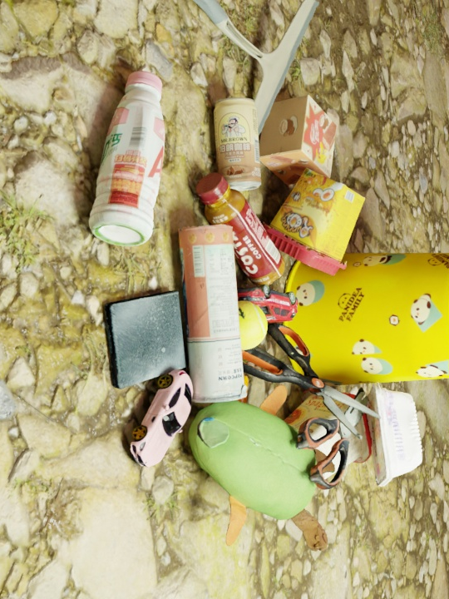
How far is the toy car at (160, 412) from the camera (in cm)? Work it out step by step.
Edge pixels: (186, 371), (141, 465)
Actual span ≈ 12.1 cm
Apparent span = √((186 − 141)² + (465 − 371)²) = 104 px
Focal length ≈ 760 px
Depth = focal length × actual span ÷ apparent span = 760 × 12.1 ÷ 104 = 88.4 cm
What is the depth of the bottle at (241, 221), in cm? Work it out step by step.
Edge pixels: (204, 176), (277, 280)
Actual span ≈ 16.9 cm
Apparent span = √((277 − 204)² + (280 − 176)²) = 127 px
Depth = focal length × actual span ÷ apparent span = 760 × 16.9 ÷ 127 = 101.1 cm
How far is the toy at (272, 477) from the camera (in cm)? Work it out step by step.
Edge pixels: (232, 401), (232, 545)
Actual span ≈ 18.3 cm
Apparent span = 545 − 401 = 144 px
Depth = focal length × actual span ÷ apparent span = 760 × 18.3 ÷ 144 = 96.6 cm
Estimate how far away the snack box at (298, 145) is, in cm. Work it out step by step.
Edge pixels: (293, 97), (293, 184)
Actual span ≈ 13.0 cm
Apparent span = 184 − 97 = 87 px
Depth = focal length × actual span ÷ apparent span = 760 × 13.0 ÷ 87 = 113.6 cm
